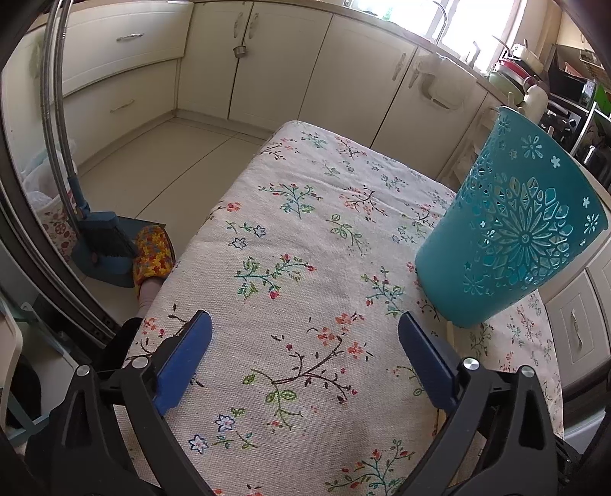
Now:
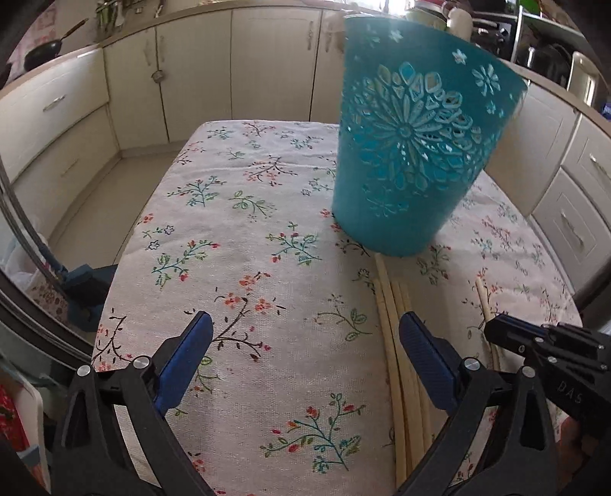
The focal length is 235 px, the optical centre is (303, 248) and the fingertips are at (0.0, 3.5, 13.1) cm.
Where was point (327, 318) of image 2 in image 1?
[403, 372]
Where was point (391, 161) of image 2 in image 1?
[501, 255]
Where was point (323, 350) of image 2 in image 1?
[396, 401]
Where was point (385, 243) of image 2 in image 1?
[456, 313]
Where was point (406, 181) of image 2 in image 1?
[504, 274]
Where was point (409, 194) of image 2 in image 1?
[499, 284]
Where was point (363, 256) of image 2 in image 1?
[435, 319]
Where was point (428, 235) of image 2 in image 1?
[487, 316]
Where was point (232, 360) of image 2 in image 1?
[317, 399]
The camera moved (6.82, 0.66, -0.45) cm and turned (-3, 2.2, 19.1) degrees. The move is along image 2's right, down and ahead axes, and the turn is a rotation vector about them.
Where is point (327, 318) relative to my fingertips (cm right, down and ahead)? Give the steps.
Match in image 1: (403, 372)
Lens distortion: too large to triangulate
Depth ≈ 14.0 cm
Right of the camera = (x - centre x) × depth / focal length = (327 - 303) × 14.0 / 235 = 1.4 cm
Down from the camera = (y - centre y) × depth / focal length = (318 - 248) × 14.0 / 235 = 4.2 cm
Offset = (right, down, depth) - fingertips = (1.4, 4.2, 14.0) - (0.0, 3.5, 13.1) = (1.4, 0.7, 0.9) cm
Between the fingers? maybe
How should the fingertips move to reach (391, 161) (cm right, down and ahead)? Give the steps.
Match in image 1: (501, 255)
Lens distortion: too large to triangulate
Depth ≈ 12.1 cm
Right of the camera ≈ 5.0 cm
Down from the camera ≈ -5.0 cm
Offset = (right, down, depth) - fingertips = (5.0, -5.0, 12.1) - (0.0, 3.5, 13.1) = (5.0, -8.5, -1.0) cm
Between the fingers? no
